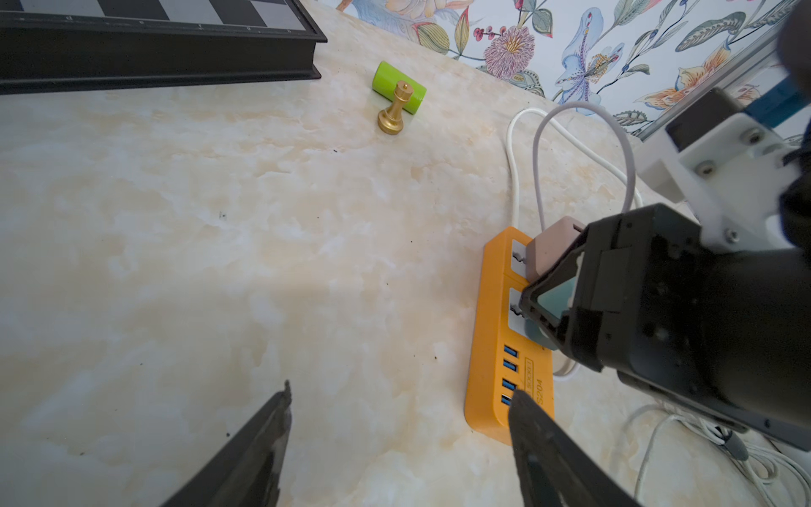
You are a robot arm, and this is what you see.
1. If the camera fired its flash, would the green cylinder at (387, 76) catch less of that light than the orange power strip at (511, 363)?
Yes
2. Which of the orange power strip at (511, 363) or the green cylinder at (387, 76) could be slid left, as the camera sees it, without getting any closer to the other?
The green cylinder
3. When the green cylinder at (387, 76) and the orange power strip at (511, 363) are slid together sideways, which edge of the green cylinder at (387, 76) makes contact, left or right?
Right
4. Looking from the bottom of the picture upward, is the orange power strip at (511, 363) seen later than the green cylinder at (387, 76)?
No
